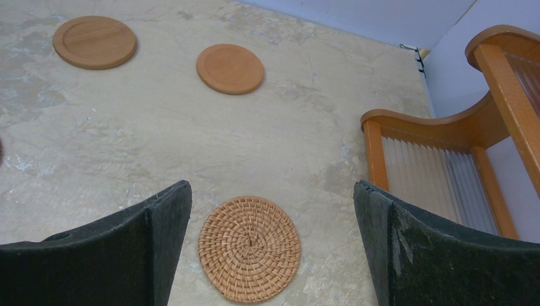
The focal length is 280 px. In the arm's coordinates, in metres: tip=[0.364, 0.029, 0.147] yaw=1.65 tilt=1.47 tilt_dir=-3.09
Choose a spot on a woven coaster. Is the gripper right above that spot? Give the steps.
Woven coaster: pixel (248, 238)
Where the gripper would land: (242, 248)
Offset right in the image ≈ 0.005 m
Offset up in the image ≈ 0.011 m
Image right, in the arm's axes = (cos(yaw), sin(yaw)) = (cos(1.65), sin(1.65)) = (-0.079, 0.997)
Image up, in the arm's axes = (-sin(yaw), cos(yaw)) = (-0.997, -0.079)
Move = offset right × image right + offset up × image up = 0.005 × (-0.079, 0.997) + 0.011 × (-0.997, -0.079) = (-0.011, 0.004) m
New position = tip + move = (0.364, 0.029) + (-0.011, 0.004) = (0.353, 0.033) m
Distance to move = √((-0.011)² + 0.004²) = 0.012 m
Lined up (within 0.02 m)? 0.012 < 0.02, so yes
